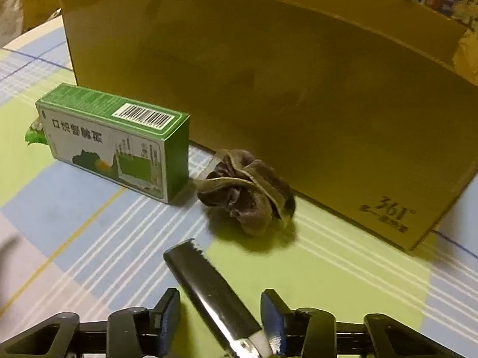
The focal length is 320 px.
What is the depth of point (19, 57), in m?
0.359
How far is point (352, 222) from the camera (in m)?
0.215
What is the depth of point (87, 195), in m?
0.215
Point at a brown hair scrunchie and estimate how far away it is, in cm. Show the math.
Pixel: (241, 185)
Edge pixels: (213, 169), (289, 221)
Apparent span = √((289 − 213)² + (221 − 169)²) = 92 px
Actual span ≈ 5.4 cm
Depth = focal length × actual span / apparent span = 320 × 5.4 / 92 = 18.8 cm
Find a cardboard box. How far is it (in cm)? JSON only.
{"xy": [369, 98], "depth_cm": 14.4}
